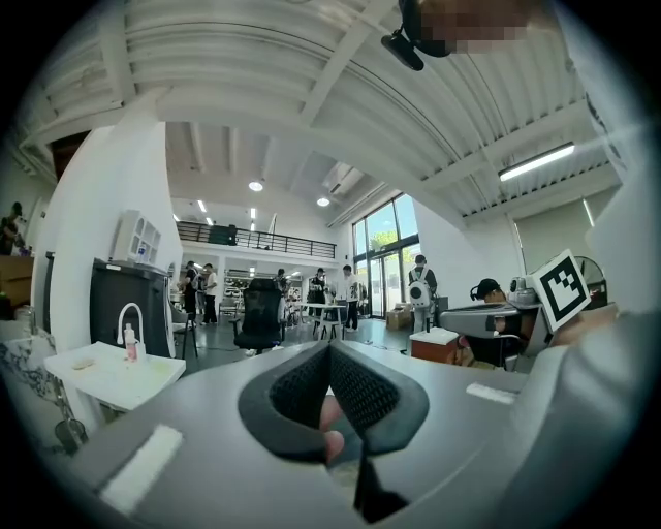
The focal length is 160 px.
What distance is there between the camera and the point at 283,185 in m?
5.98

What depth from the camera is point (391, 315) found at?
12.977 ft

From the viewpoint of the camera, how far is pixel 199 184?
4478 mm

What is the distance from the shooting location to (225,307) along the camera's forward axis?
4.06 metres

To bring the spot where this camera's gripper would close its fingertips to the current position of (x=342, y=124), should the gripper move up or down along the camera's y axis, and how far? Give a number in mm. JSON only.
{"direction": "up", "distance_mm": 1418}

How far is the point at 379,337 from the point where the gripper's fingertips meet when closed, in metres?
3.52

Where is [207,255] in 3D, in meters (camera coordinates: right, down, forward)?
(-4.362, -0.302, 4.690)

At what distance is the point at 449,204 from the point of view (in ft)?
8.12

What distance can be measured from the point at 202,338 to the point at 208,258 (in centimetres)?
353.1

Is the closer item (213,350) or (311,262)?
(213,350)

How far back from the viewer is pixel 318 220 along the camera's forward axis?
708.1cm

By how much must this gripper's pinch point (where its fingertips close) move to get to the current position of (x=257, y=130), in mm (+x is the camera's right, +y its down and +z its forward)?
(-643, -1229, 935)

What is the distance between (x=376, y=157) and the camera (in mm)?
1500

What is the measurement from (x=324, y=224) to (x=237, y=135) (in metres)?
4.97

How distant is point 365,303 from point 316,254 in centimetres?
301.2

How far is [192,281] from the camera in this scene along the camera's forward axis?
277.2 centimetres

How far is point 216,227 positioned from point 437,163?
6.68 m

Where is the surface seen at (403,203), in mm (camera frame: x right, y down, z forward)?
(2489, -2084, 4811)

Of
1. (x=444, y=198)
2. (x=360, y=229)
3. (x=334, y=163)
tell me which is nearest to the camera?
(x=444, y=198)

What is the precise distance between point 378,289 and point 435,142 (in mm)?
4765

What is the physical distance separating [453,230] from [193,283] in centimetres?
613.4

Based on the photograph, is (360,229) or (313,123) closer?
(313,123)

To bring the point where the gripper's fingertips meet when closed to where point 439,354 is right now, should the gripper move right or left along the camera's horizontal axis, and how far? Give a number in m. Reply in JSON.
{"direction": "right", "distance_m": 1.032}

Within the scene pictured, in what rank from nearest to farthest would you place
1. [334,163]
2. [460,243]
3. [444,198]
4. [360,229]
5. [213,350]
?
[213,350], [444,198], [460,243], [334,163], [360,229]

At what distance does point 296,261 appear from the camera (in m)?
6.32

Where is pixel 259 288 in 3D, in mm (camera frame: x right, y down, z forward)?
(-922, 324, 1931)
